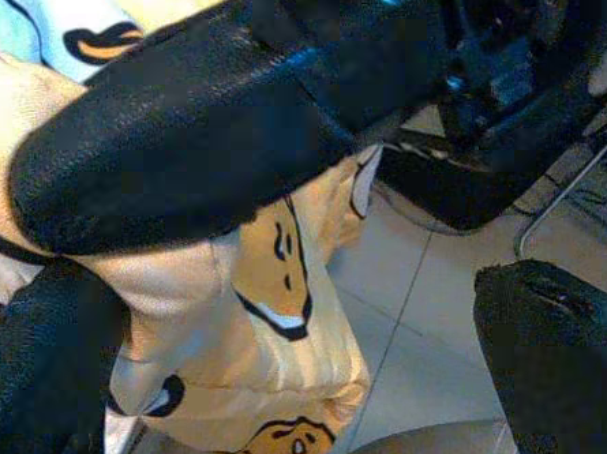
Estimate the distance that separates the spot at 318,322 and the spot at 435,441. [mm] 155 millimeters
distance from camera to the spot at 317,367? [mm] 297 millimeters
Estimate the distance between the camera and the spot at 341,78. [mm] 81 millimeters
